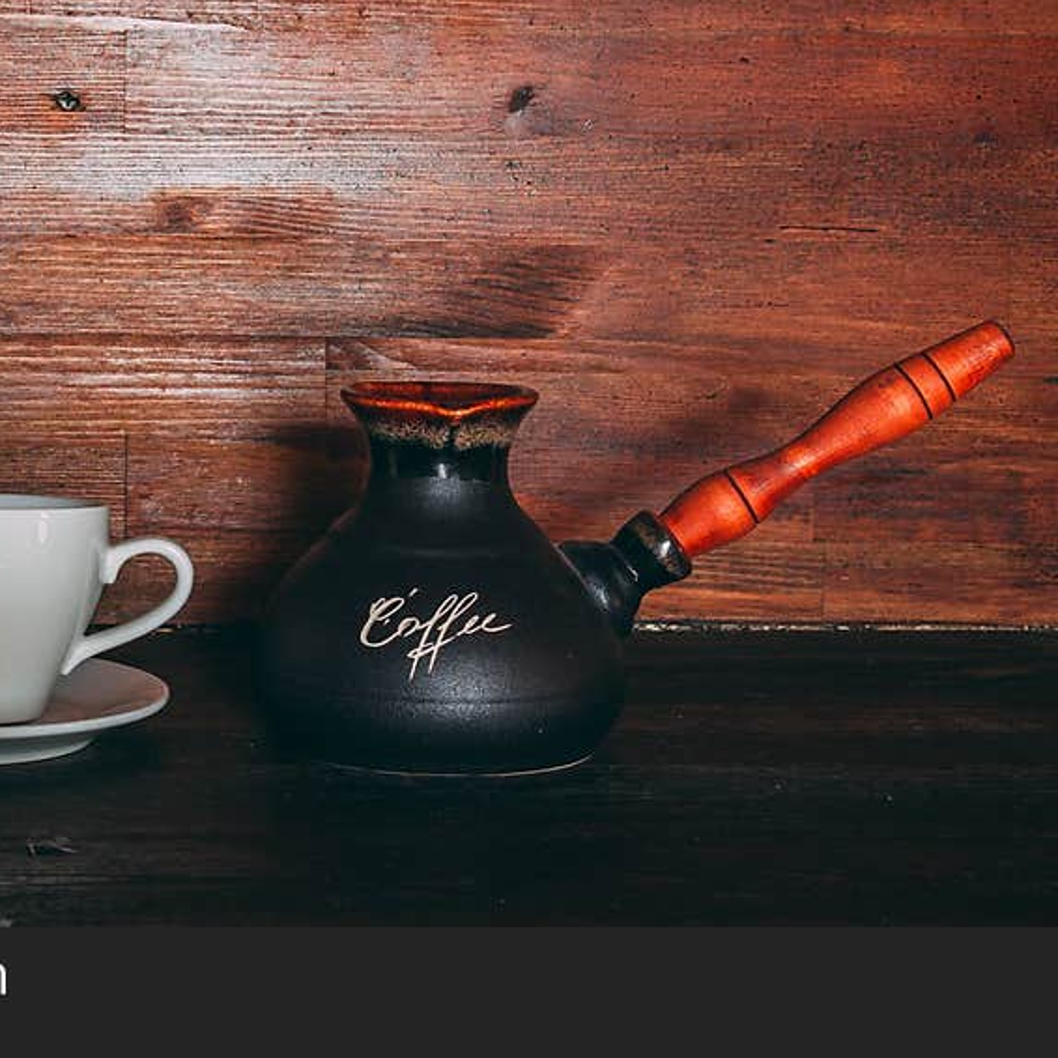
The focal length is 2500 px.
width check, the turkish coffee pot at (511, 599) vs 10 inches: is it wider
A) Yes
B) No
B

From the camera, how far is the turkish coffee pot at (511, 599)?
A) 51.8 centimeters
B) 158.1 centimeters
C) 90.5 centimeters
C

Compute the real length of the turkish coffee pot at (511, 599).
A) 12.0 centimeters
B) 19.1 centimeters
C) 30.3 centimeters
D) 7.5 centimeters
C

